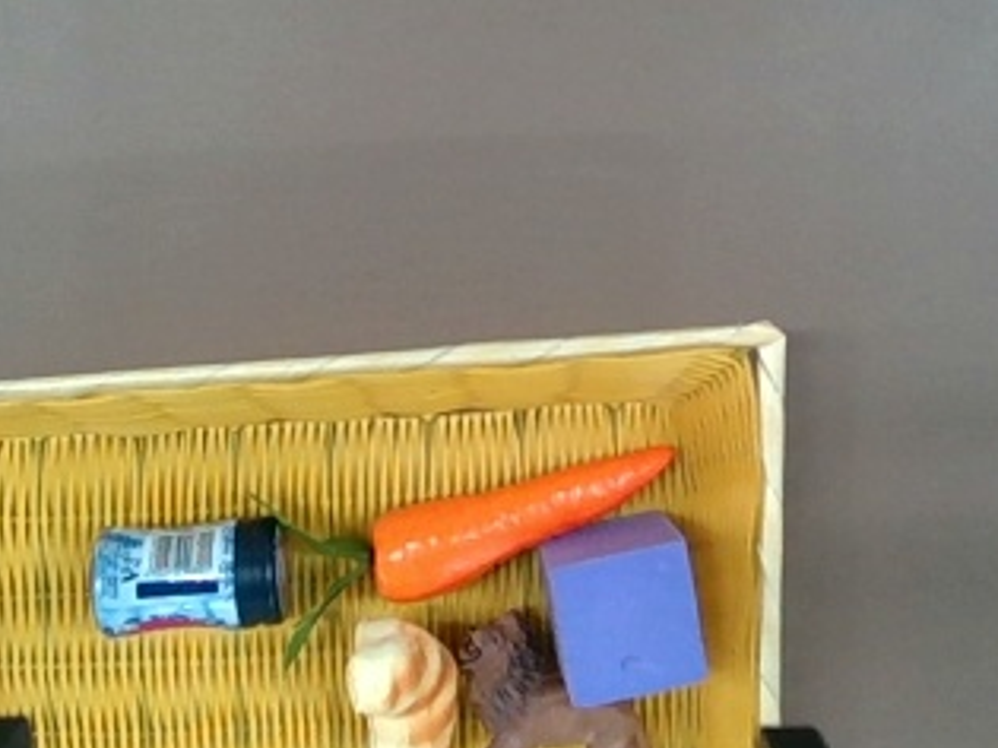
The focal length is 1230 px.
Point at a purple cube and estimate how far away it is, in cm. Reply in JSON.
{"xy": [619, 572], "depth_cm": 51.2}
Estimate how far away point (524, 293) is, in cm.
55.4
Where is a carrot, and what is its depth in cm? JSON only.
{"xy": [435, 546], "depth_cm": 53.5}
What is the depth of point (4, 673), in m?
0.566
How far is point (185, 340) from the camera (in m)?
0.552
